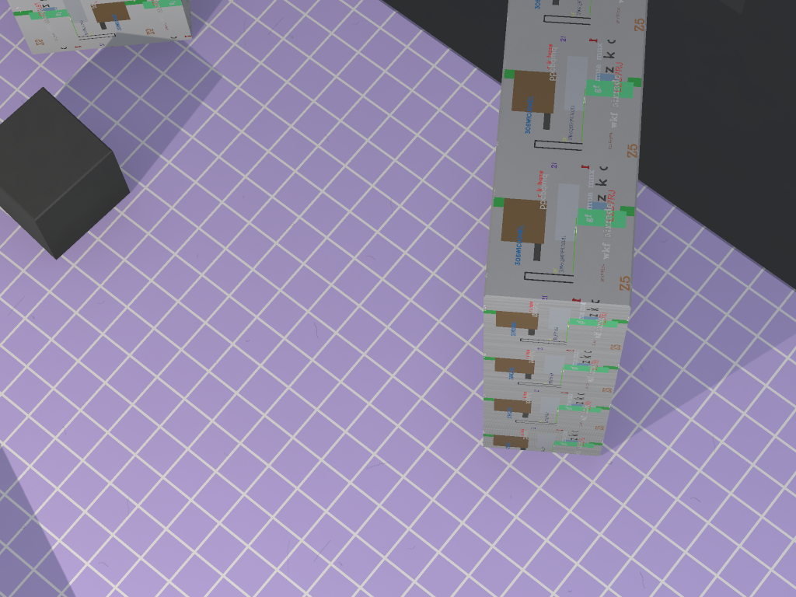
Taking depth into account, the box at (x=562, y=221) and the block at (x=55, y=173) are 12 in apart.
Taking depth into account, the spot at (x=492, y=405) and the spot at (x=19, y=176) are 10 in apart.
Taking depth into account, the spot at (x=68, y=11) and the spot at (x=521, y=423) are 13 in apart.
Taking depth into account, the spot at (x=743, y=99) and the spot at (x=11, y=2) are 19 in apart.
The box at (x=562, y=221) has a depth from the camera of 30 in.
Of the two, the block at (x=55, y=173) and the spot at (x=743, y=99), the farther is the spot at (x=743, y=99).
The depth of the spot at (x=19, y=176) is 38 in.
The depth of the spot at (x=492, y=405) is 35 in.
